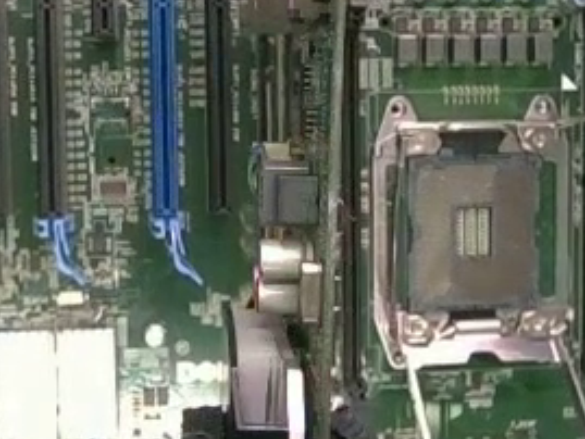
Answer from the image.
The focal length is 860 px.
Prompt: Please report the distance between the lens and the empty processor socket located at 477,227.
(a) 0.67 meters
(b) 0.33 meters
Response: b

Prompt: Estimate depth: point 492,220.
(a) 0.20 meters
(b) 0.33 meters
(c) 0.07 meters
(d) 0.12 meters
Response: b

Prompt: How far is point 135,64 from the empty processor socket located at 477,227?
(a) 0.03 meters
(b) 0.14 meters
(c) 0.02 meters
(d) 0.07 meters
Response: b

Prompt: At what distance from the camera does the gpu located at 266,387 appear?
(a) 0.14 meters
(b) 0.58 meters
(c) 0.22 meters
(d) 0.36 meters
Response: a

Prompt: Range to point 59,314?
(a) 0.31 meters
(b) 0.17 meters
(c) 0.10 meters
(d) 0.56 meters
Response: a

